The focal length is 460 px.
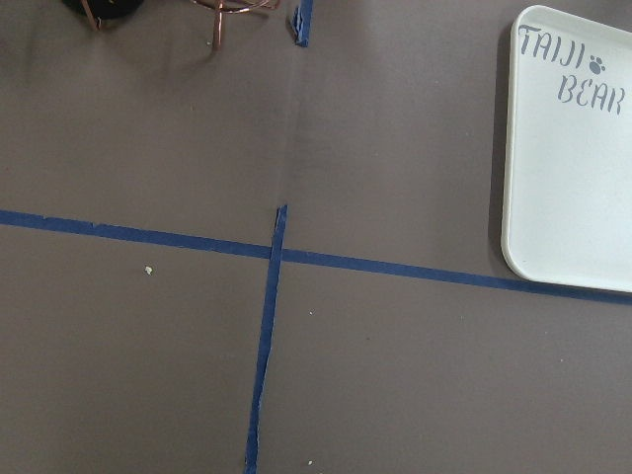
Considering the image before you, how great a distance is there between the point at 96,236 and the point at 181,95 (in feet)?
0.409

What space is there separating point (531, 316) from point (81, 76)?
0.425 meters

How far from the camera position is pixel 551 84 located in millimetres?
447

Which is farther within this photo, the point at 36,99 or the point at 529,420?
the point at 529,420

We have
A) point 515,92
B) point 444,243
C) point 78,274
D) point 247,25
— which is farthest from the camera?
point 515,92

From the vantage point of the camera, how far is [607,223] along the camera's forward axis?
1.478ft

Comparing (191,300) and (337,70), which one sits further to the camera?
(337,70)

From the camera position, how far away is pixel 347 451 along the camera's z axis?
36.6 cm

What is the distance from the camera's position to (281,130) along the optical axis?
37.5 centimetres

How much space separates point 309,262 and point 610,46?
1.285 feet

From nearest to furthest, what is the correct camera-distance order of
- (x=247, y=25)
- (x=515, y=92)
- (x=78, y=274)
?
(x=78, y=274) → (x=247, y=25) → (x=515, y=92)

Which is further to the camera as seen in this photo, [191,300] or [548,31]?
[548,31]

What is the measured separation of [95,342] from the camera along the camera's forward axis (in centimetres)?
32.6

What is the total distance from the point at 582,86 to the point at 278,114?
12.25 inches

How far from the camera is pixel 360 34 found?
401mm

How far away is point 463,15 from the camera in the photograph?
431mm

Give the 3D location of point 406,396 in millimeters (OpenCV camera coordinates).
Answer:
(75, 131, 383)

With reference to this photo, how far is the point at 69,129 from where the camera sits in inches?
13.11

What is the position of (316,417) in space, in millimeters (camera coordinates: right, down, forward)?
(0, 140, 362)

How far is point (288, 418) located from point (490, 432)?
0.181m

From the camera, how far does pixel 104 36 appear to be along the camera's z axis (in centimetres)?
34.5

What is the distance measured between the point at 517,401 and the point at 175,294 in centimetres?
31.1

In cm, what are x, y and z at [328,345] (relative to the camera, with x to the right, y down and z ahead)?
(1.0, 8.5, 36.9)
